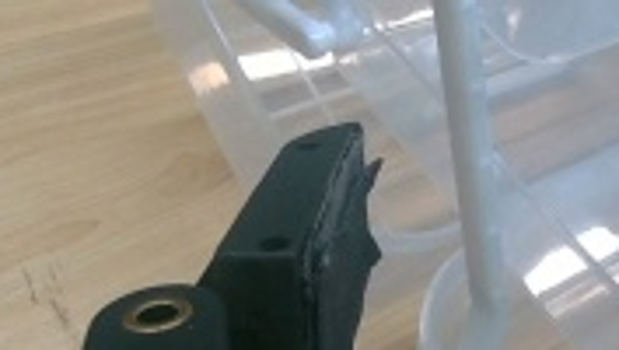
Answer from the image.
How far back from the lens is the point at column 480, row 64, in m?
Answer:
Looks like 0.156 m.
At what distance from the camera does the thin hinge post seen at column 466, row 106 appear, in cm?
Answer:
Roughly 15.9 cm from the viewpoint.
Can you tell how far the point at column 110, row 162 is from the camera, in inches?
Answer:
Roughly 14.4 in from the viewpoint.
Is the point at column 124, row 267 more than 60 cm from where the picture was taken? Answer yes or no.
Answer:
no
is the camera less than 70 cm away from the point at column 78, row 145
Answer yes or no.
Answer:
yes
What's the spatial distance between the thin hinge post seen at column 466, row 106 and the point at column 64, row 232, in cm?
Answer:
I'd say 22.8 cm.
